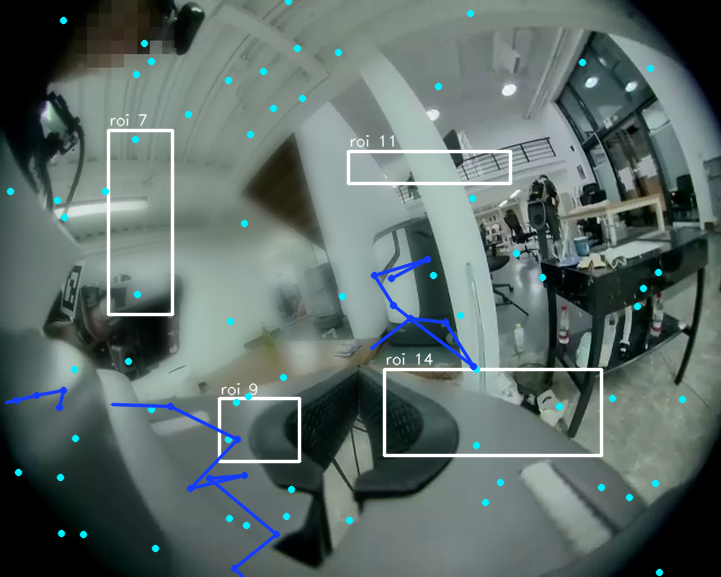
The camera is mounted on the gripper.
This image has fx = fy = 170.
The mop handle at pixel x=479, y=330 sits sixty-seven centimetres from the camera.
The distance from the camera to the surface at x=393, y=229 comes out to one hundred thirty-one centimetres.
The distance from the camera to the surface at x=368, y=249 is one hundred eighty-four centimetres.
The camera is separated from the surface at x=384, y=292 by one hundred fifty-two centimetres.
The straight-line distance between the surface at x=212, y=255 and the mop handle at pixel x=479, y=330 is three hundred ninety-six centimetres.
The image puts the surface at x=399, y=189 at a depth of five hundred eighty-four centimetres.
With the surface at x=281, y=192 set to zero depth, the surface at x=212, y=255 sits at thirty-six centimetres.
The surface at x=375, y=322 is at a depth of one hundred sixty-three centimetres.
